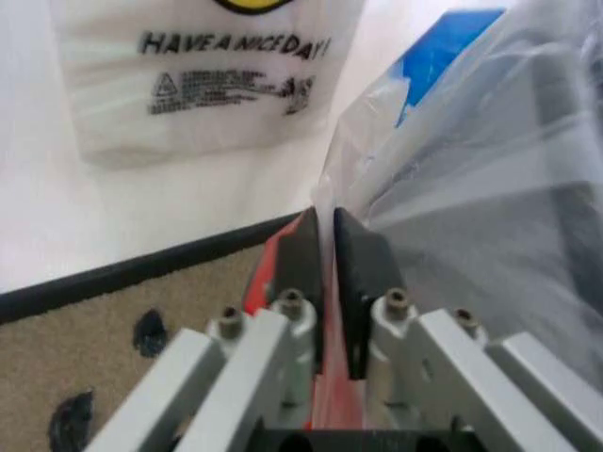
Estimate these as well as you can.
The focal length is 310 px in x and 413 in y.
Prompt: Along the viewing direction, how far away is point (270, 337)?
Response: It's roughly 3.0 in from the lens.

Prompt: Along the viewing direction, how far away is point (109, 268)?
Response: It's roughly 17.9 in from the lens.

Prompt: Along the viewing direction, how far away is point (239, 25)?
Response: It's roughly 11.3 in from the lens.

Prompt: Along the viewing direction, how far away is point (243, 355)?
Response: It's roughly 2.8 in from the lens.

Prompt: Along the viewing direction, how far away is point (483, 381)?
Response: It's roughly 2.5 in from the lens.

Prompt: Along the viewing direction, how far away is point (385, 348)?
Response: It's roughly 3.5 in from the lens.

